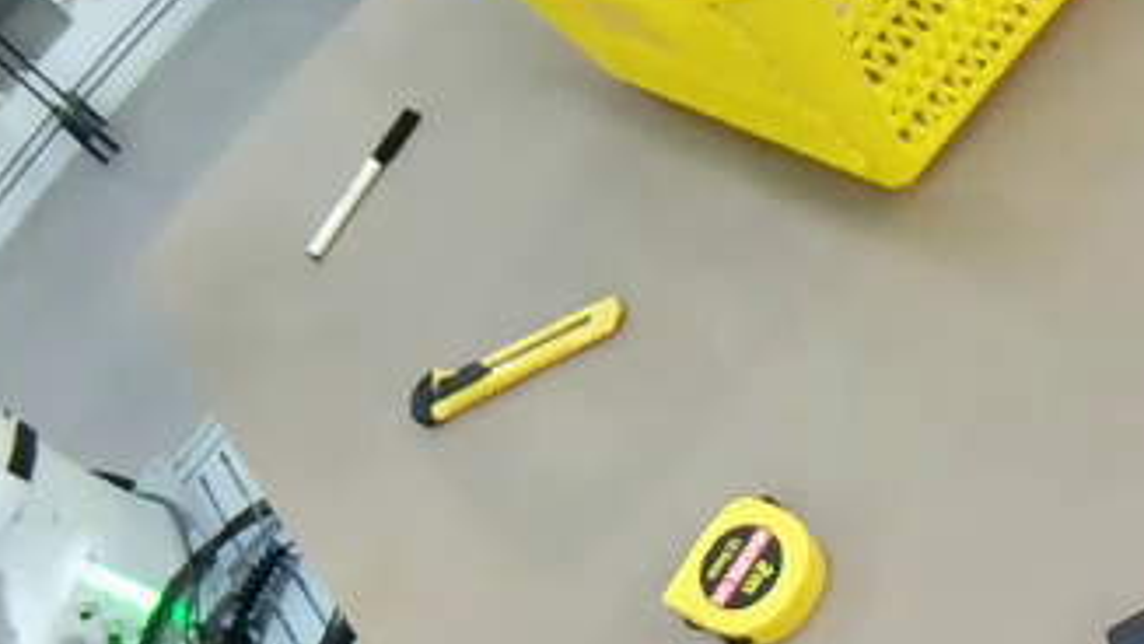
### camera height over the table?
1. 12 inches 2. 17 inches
2

